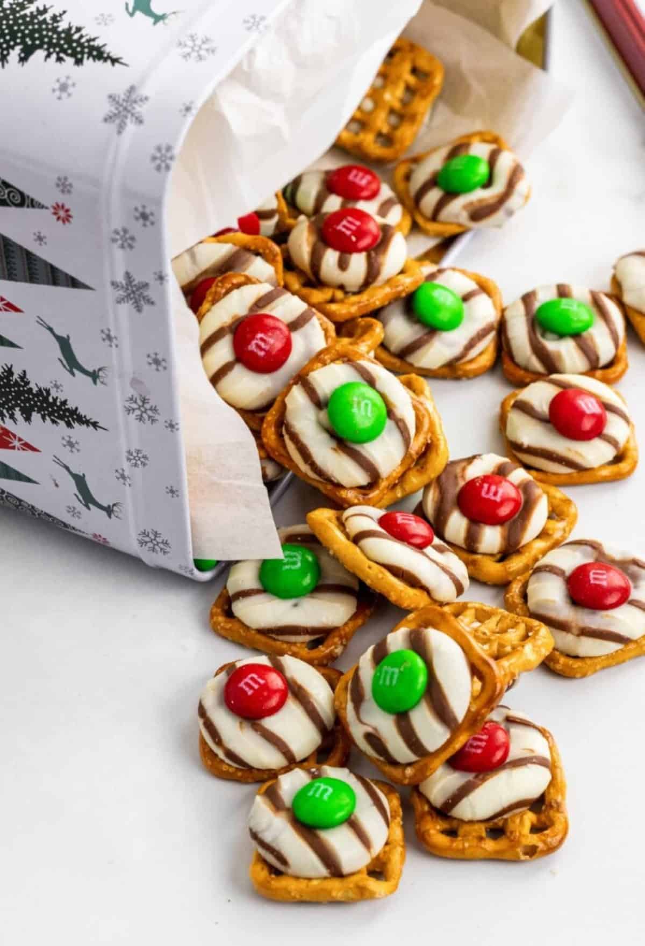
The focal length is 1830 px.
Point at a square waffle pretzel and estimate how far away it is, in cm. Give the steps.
Position in the image: (416, 455)
Edge pixels: (298, 374), (429, 479)
Size in the image = √((429 − 298)² + (479 − 374)²) = 168 px
Actual size ≈ 3.9 cm
Distance = focal length × actual size / size in the image = 1830 × 3.9 / 168 = 42.5 cm
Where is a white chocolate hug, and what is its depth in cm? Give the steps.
Position in the image: (313, 841)
Edge pixels: (248, 828), (388, 826)
Size in the image = √((388 − 248)² + (828 − 826)²) = 140 px
Actual size ≈ 2.8 cm
Distance = focal length × actual size / size in the image = 1830 × 2.8 / 140 = 36.6 cm
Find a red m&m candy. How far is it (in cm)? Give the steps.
Position in the image: (256, 691)
Edge pixels: (223, 695), (288, 687)
Size in the image = √((288 − 223)² + (695 − 687)²) = 65 px
Actual size ≈ 1.4 cm
Distance = focal length × actual size / size in the image = 1830 × 1.4 / 65 = 39.4 cm
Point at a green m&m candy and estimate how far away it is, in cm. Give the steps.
Position in the image: (324, 803)
Edge pixels: (292, 809), (355, 796)
Size in the image = √((355 − 292)² + (809 − 796)²) = 64 px
Actual size ≈ 1.3 cm
Distance = focal length × actual size / size in the image = 1830 × 1.3 / 64 = 37.2 cm
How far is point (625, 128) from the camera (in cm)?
54.6
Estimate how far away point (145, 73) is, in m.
0.351
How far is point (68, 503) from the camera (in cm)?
41.1
